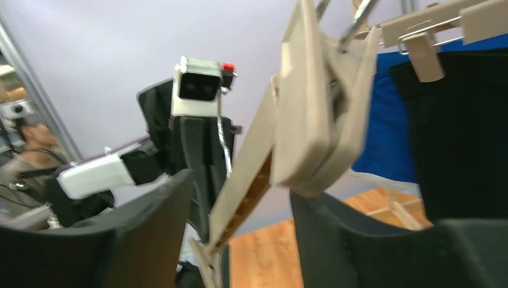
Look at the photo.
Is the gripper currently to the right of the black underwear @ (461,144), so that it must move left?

no

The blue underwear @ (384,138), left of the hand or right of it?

right

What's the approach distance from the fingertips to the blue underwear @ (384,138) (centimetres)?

around 12.7 centimetres

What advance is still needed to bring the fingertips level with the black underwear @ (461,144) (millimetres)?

around 81 millimetres

